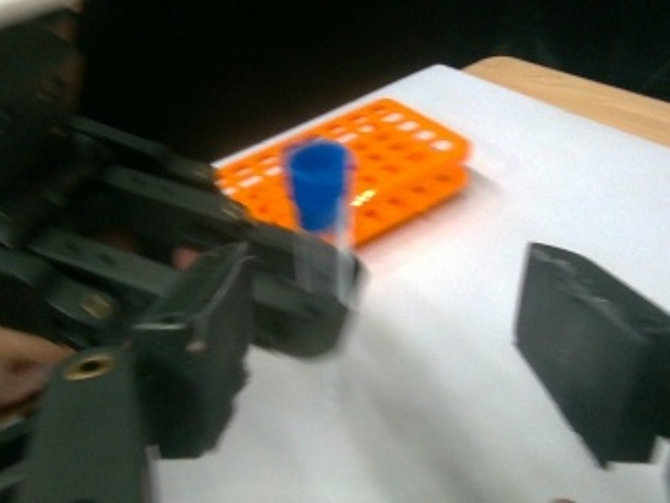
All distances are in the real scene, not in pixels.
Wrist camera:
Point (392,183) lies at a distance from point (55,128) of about 21.7 centimetres.
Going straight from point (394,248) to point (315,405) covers 13.4 centimetres.
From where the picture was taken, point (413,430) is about 23.7 centimetres away.
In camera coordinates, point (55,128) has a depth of 15.3 centimetres.
